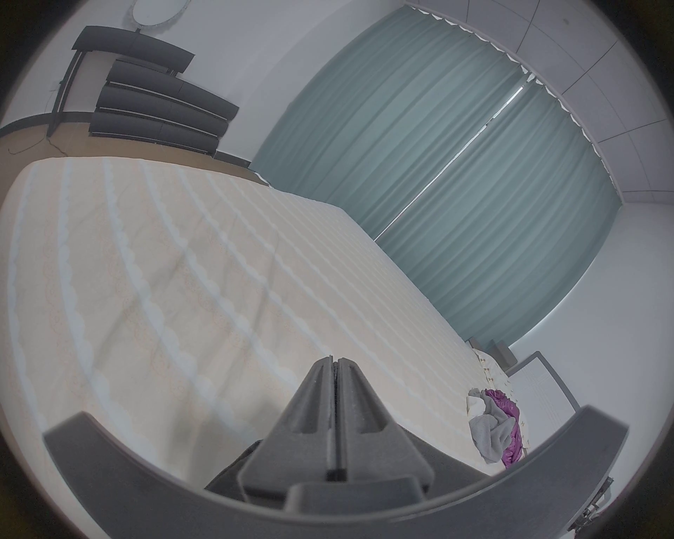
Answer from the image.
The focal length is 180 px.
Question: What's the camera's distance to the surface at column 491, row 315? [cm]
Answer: 136.8 cm, roughly.

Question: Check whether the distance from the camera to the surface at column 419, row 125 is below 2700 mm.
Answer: yes

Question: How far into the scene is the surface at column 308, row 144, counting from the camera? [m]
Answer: That's 1.640 m.

